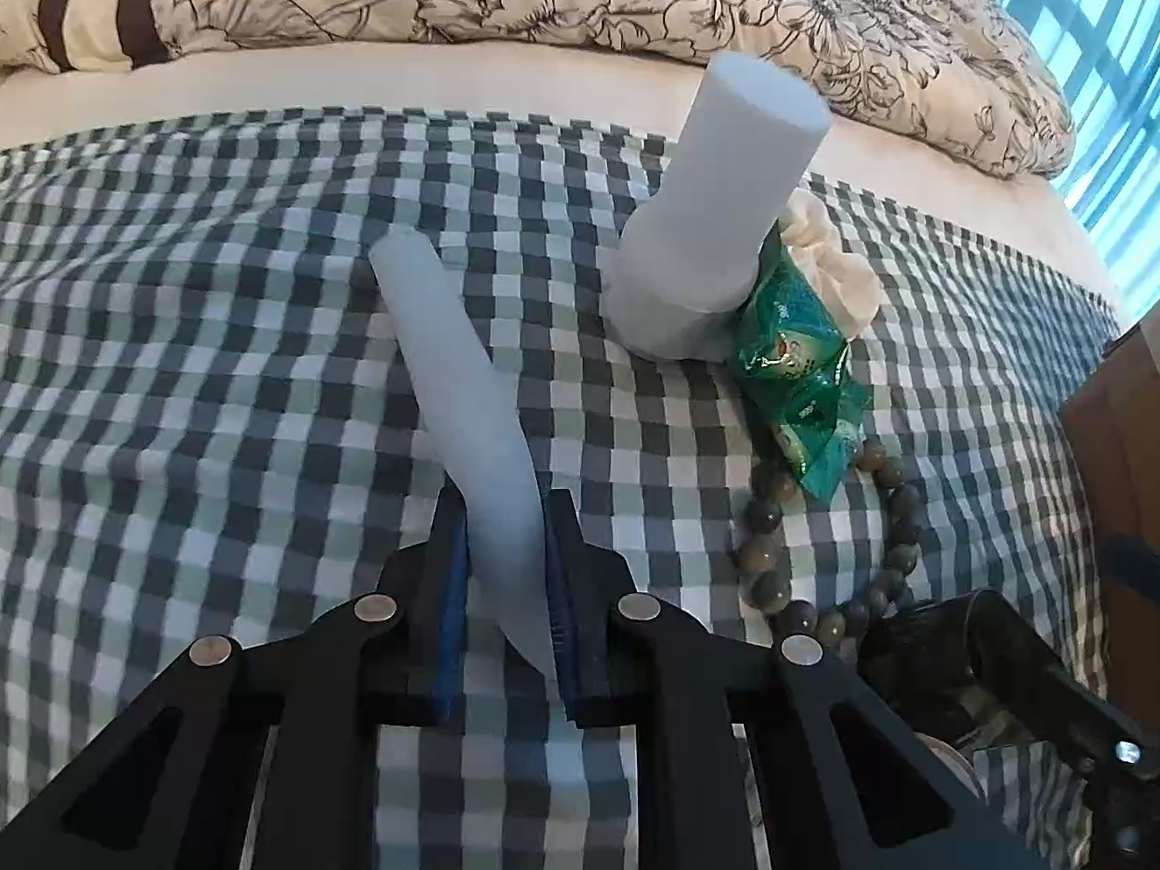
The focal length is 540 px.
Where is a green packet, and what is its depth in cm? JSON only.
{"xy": [801, 387], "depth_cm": 13.9}
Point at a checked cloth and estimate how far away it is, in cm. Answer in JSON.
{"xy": [119, 419], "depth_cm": 13.3}
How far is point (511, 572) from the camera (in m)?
0.11
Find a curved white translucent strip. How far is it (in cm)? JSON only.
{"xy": [465, 399], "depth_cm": 13.0}
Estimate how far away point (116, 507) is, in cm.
11.9
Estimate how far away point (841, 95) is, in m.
0.30
